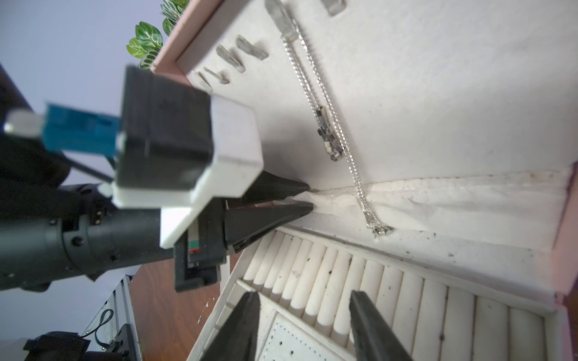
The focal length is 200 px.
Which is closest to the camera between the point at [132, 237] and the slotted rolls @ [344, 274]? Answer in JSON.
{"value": "point at [132, 237]"}
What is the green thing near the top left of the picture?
Plant leaves
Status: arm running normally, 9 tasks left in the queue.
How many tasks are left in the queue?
There are 9 tasks left in the queue.
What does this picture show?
A robot arm is reaching into an open jewelry box where a silver chain necklace hangs from a hook.
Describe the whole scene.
An open jewelry box with a pale lining is seen up close, with a silver chain hanging from a hook inside its lid and padded ring rolls below. A black and white robot arm with a dark gripper reaches in from the left, and the tips of another dark gripper show at the bottom edge. Green leaves and a brown surface are visible in the background.
